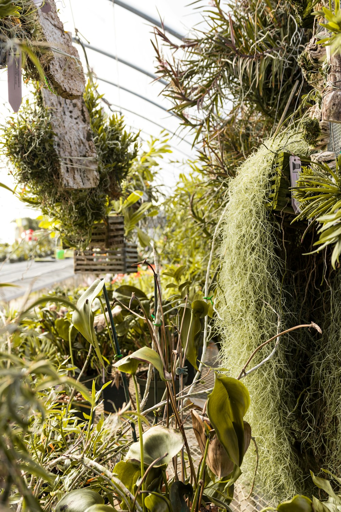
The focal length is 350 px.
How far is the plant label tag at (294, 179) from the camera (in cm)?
72.9
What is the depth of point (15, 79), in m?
0.613
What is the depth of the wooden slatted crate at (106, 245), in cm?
130.0
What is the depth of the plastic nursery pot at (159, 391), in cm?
118.8
